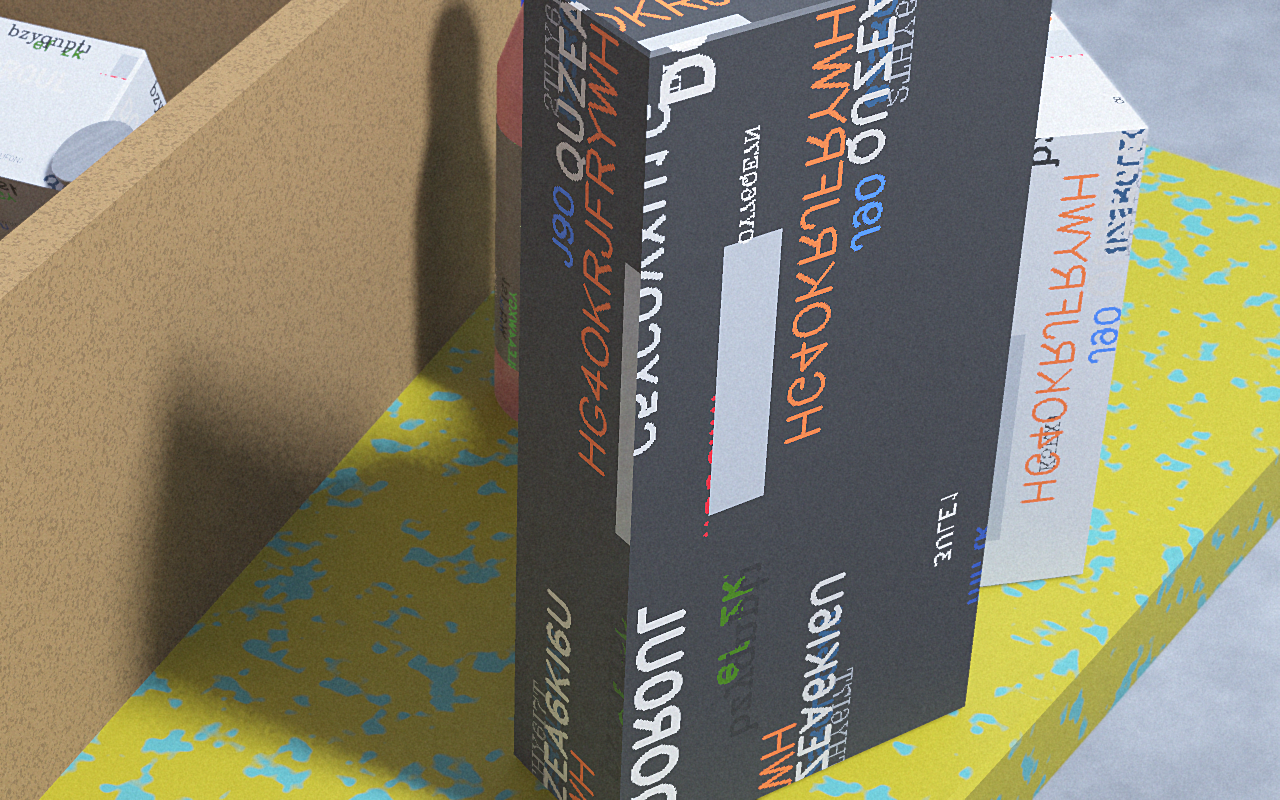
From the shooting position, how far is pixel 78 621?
600mm

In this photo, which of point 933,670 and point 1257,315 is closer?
point 933,670

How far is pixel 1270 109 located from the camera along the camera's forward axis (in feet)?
7.44

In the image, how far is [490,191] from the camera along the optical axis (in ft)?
2.50

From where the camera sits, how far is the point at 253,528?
671 mm

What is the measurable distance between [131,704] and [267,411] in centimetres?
7.6

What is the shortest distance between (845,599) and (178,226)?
0.16 meters

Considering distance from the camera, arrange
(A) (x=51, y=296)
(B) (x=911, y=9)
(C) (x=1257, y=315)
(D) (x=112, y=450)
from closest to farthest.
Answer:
(B) (x=911, y=9), (A) (x=51, y=296), (D) (x=112, y=450), (C) (x=1257, y=315)

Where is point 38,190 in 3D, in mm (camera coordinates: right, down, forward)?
(-142, -49, 679)

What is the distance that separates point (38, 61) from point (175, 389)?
0.12 metres

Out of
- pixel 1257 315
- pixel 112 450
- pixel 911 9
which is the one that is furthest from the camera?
pixel 1257 315

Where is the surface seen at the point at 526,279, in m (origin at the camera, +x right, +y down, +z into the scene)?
(-0.022, -0.023, 0.551)

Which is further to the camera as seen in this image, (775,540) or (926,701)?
(926,701)

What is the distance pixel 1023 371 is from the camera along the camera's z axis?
0.64 meters

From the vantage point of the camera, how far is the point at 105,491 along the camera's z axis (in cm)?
59.8

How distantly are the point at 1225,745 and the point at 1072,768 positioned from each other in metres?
0.09

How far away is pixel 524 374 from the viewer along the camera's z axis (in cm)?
56.3

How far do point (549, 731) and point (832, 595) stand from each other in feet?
0.22

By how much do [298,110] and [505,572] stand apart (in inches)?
4.66

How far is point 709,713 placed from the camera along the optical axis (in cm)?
58.6

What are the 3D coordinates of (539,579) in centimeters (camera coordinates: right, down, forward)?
(-2.0, 3.6, 58.4)

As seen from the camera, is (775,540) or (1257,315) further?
(1257,315)

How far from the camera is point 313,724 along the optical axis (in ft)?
2.05
